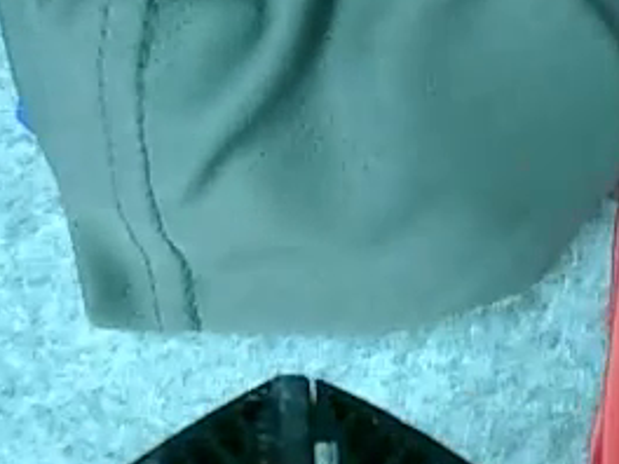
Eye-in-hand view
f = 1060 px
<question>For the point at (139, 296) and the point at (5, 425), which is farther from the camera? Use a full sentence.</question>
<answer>In this photo, of the point at (139, 296) and the point at (5, 425), the more distant one is the point at (5, 425).</answer>
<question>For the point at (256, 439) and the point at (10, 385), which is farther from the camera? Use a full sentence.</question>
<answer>In this photo, of the point at (256, 439) and the point at (10, 385), the more distant one is the point at (10, 385).</answer>
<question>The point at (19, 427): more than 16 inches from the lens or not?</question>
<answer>no</answer>
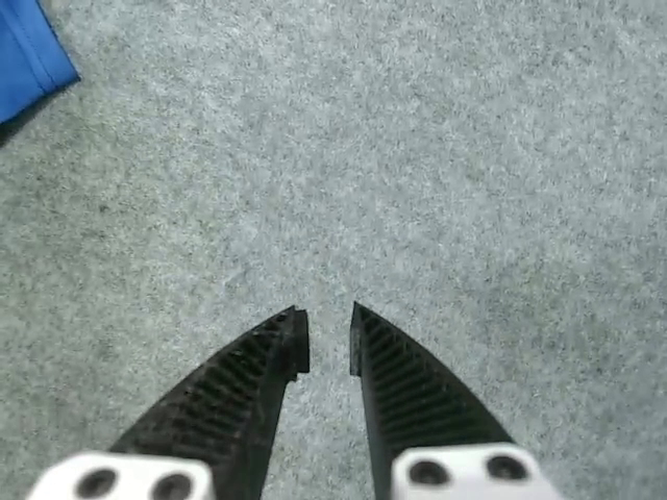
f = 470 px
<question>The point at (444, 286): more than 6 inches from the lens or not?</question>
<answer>yes</answer>
